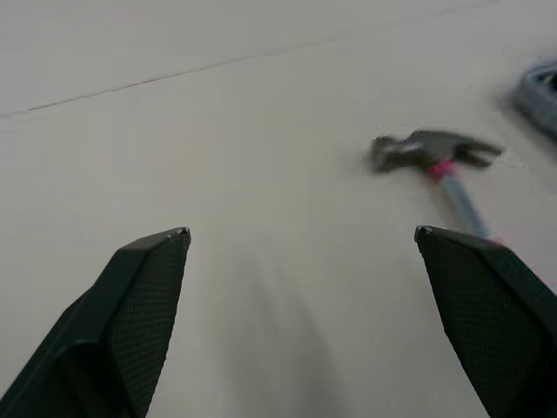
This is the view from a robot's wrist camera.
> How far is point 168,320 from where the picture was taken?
8.4 centimeters
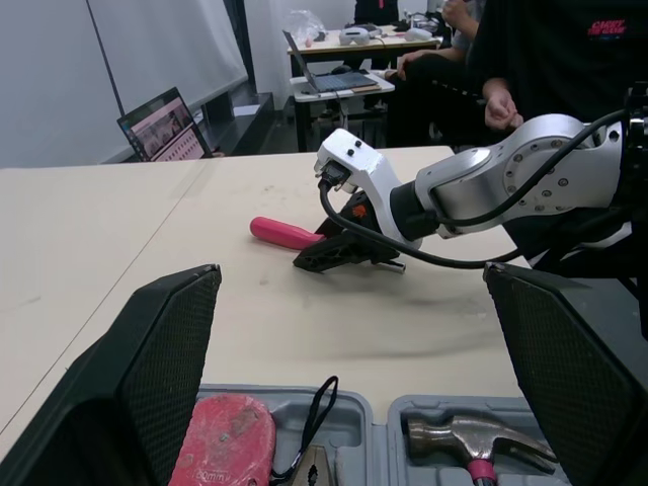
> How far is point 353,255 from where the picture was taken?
34.2 centimeters
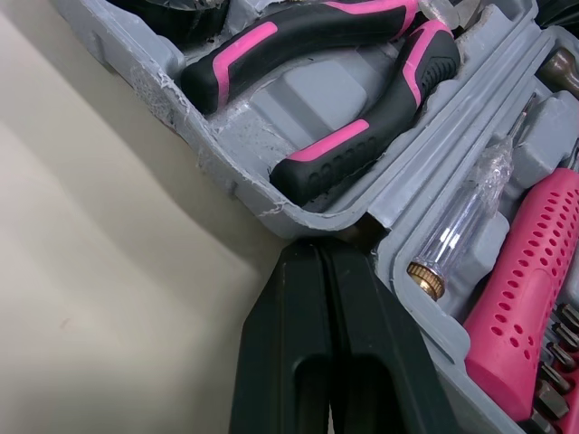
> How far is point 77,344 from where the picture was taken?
7.1 centimeters
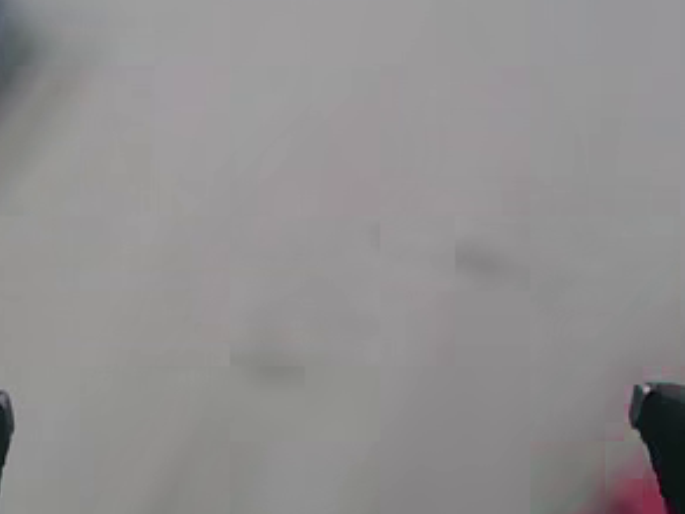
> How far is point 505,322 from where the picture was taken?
20.6 centimeters
